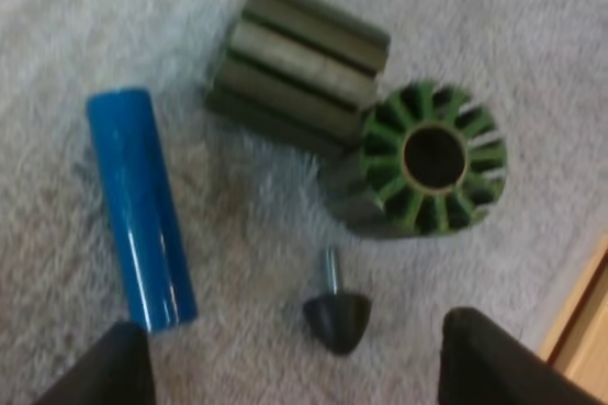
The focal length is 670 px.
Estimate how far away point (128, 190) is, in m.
0.179
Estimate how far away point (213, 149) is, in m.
0.200
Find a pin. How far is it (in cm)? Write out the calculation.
Position in the image: (337, 314)
Endpoints: (320, 294), (370, 313)
Size in the image = √((370 - 320)² + (313 - 294)²) = 53 px
Physical size ≈ 1.5 cm
Distance from the camera = focal length × physical size / size in the image = 670 × 1.5 / 53 = 19.0 cm
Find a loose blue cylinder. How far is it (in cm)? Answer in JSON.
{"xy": [143, 210], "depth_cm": 17.8}
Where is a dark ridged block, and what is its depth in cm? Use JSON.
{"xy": [299, 65], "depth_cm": 17.5}
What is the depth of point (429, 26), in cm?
22.1
